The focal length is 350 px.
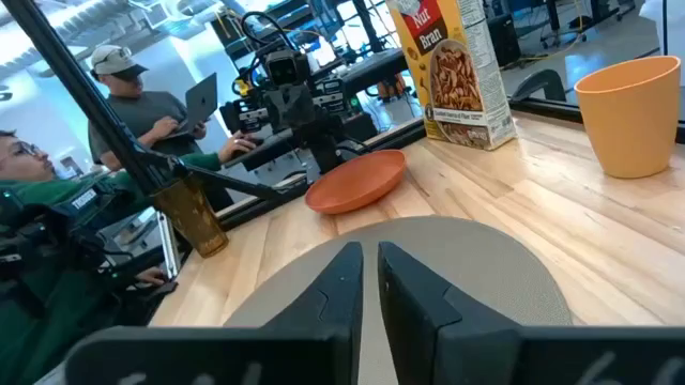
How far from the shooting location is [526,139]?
52.8 centimetres

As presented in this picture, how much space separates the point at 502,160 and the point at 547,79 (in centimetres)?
25.0

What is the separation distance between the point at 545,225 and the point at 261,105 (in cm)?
44.0

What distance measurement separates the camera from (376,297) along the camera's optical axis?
360mm

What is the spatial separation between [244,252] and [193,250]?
0.200m

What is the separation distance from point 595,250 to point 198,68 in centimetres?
511.0

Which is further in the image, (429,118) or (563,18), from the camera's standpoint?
(563,18)

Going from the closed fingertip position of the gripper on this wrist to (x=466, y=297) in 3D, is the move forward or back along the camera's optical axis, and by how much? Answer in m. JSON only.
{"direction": "back", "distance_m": 0.041}

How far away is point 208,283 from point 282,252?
0.459 feet

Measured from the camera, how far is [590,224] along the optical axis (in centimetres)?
32.1

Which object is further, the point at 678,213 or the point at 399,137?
the point at 399,137

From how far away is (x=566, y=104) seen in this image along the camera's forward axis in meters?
0.536

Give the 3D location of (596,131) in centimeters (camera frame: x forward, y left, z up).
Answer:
(34.1, -25.7, 6.3)

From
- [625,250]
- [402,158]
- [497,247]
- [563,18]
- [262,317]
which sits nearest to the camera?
[625,250]

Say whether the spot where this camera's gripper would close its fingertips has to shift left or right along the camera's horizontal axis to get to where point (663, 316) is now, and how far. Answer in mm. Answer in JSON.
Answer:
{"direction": "right", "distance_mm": 202}

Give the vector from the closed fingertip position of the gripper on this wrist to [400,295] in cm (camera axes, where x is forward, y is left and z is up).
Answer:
(-2.4, -0.5, -0.7)

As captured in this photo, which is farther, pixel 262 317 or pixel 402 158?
pixel 402 158

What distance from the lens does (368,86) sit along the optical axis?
118.5 cm

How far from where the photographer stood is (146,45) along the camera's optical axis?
172.45 inches

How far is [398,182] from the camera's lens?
1.959 feet

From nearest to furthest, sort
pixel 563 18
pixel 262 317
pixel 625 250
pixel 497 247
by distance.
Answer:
pixel 625 250 → pixel 497 247 → pixel 262 317 → pixel 563 18

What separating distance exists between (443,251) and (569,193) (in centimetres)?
15.1

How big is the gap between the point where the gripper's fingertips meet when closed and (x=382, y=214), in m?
0.414

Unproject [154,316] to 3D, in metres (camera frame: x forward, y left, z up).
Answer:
(0.559, 0.302, -0.199)

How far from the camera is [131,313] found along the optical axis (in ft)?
2.119

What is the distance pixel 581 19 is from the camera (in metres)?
4.042

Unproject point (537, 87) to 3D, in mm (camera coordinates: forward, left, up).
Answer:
(628, -364, 197)
